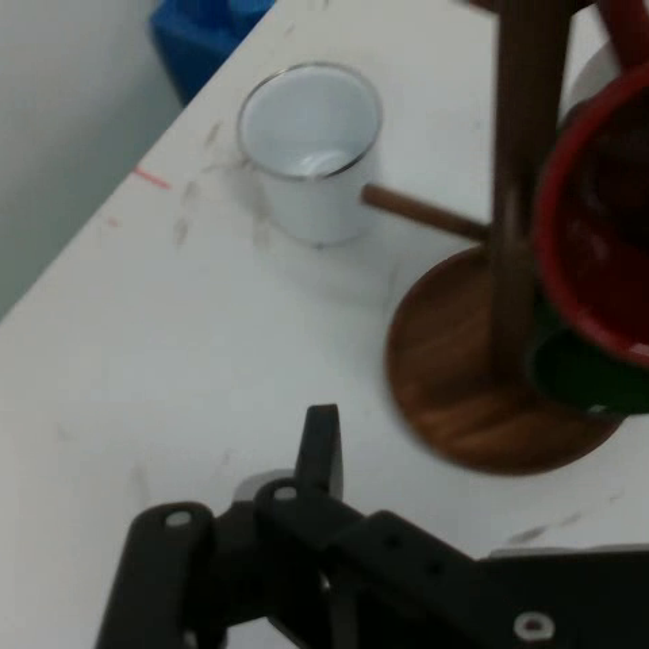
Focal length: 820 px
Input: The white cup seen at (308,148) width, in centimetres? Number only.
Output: 7.7
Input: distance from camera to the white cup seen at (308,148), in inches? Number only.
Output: 20.6
